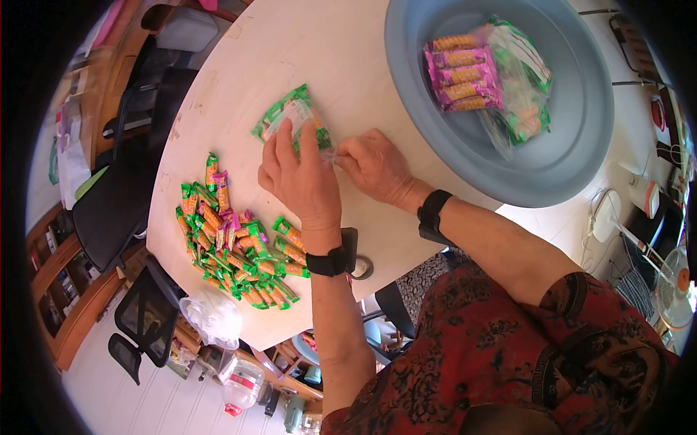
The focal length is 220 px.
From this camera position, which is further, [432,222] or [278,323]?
[278,323]

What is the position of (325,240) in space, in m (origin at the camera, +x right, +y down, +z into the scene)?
(-0.051, 0.013, 0.283)

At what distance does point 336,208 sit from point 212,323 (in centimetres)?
53.6

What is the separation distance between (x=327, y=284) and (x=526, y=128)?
370 millimetres

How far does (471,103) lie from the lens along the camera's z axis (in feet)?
0.801

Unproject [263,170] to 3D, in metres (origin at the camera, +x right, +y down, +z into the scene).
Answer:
(-0.127, -0.075, 0.252)

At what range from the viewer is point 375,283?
1.474 ft

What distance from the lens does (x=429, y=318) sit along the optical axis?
32.9 cm

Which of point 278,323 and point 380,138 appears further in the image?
point 278,323

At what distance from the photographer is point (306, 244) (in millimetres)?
297

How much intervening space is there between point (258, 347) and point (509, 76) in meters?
0.946

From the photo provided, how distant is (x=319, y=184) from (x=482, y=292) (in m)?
0.270

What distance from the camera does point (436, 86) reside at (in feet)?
0.811

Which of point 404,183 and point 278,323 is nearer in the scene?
point 404,183

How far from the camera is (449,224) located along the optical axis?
0.265m

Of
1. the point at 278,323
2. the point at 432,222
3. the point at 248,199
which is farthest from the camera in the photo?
the point at 278,323

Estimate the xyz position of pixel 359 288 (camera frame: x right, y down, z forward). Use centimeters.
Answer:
(-1.2, 12.0, 45.1)

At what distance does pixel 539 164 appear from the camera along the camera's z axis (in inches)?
9.91

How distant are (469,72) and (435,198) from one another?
0.182 metres

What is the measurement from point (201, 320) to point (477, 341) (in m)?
0.667

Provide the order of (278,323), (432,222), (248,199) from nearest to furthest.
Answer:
1. (432,222)
2. (248,199)
3. (278,323)

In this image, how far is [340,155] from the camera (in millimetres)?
279

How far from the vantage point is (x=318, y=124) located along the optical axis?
0.270 meters
